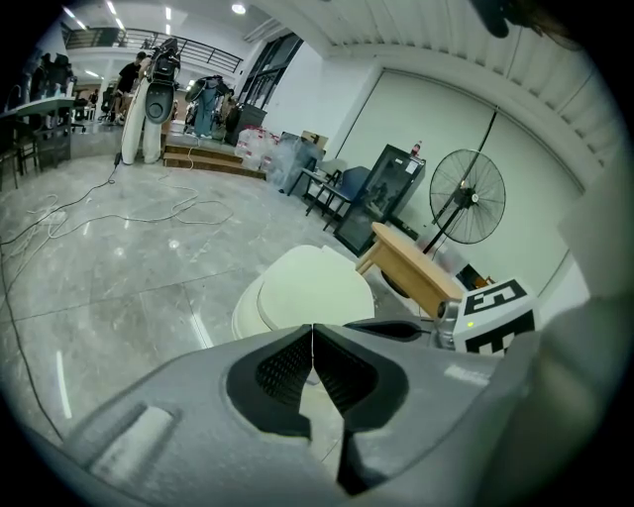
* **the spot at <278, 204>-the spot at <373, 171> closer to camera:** spot at <373, 171>
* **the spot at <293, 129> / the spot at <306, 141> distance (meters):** 1.10
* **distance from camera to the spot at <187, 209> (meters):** 0.84
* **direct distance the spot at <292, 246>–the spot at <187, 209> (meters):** 0.80
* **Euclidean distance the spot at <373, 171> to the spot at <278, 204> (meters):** 1.06
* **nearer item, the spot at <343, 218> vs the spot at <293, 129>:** spot at <343, 218>
